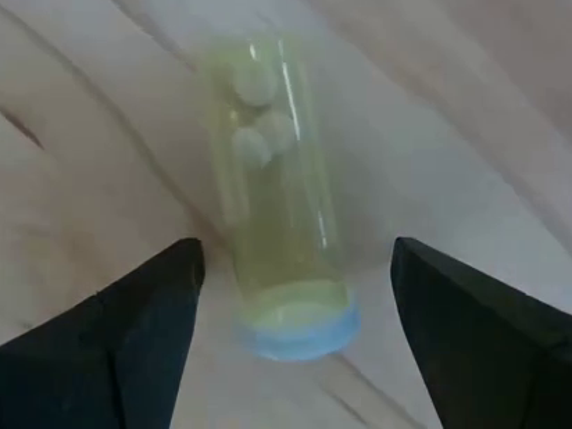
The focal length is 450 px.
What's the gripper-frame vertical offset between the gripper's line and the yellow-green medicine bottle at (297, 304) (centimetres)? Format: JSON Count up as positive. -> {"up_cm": -0.4}
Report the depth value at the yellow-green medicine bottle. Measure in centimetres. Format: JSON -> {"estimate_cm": 9.9}
